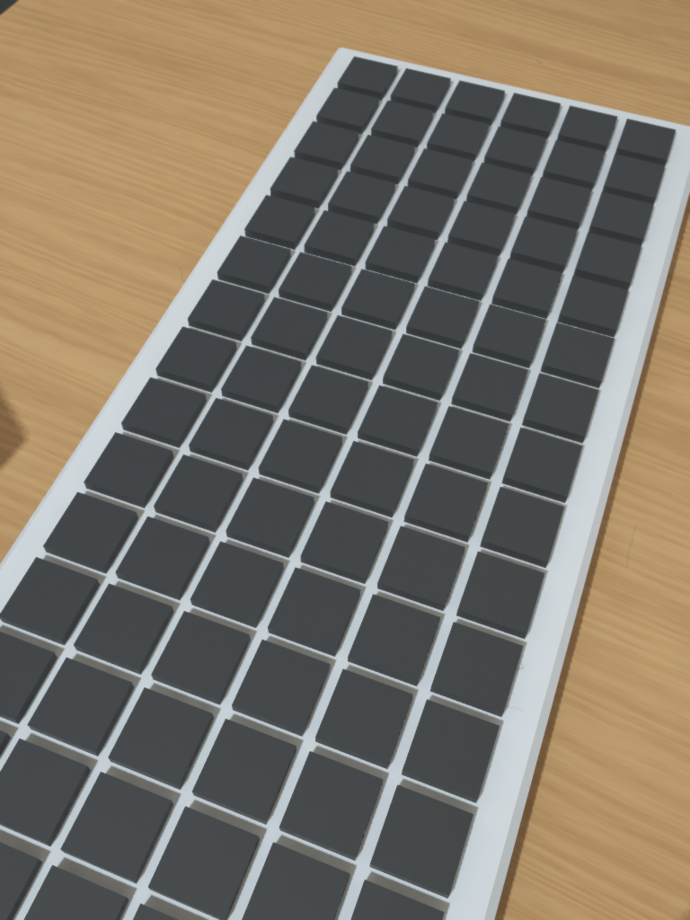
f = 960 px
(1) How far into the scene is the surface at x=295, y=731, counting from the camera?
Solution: I'd say 20.0 cm.
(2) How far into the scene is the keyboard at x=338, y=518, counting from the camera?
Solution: I'd say 22.7 cm.
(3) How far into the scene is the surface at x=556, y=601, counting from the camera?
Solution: I'd say 21.8 cm.
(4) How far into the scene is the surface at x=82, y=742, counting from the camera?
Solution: I'd say 19.7 cm.
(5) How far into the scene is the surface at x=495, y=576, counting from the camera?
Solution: I'd say 21.8 cm.
